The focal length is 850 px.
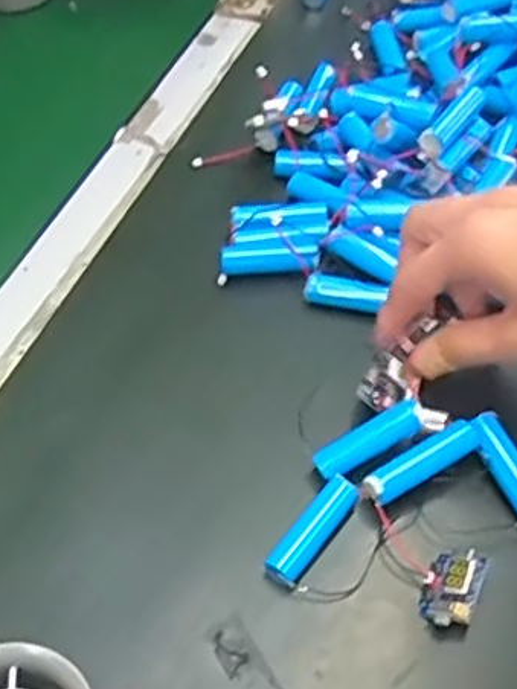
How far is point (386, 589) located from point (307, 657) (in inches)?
1.72

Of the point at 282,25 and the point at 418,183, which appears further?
the point at 282,25

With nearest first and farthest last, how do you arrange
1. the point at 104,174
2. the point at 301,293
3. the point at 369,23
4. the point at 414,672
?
the point at 414,672, the point at 301,293, the point at 104,174, the point at 369,23

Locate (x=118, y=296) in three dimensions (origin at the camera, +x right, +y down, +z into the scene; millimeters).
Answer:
(-72, -25, 435)

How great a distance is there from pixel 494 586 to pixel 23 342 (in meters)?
0.253

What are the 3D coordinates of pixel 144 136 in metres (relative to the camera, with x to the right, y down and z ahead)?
(-0.070, -0.126, 0.519)

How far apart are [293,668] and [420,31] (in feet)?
1.314

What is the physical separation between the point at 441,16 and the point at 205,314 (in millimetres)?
254

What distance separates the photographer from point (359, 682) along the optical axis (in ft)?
1.057

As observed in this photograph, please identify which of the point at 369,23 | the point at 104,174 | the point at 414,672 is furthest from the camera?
the point at 369,23

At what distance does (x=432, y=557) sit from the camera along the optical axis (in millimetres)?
354

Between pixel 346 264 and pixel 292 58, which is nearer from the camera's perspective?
pixel 346 264

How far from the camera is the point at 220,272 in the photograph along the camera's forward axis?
44.2cm

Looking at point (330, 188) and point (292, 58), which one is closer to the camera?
point (330, 188)

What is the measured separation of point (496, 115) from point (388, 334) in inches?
7.11

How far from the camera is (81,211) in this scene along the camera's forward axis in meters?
0.486

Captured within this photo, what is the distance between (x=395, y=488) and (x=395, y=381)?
5.2cm

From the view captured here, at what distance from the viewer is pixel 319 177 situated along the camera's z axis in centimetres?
47.3

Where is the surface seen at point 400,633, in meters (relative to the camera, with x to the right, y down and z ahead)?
(0.056, 0.114, 0.333)

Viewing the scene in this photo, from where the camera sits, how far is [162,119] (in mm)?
529

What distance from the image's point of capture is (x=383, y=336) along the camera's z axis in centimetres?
39.1

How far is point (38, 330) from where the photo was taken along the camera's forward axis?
0.431 meters

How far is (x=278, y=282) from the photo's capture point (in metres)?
0.437
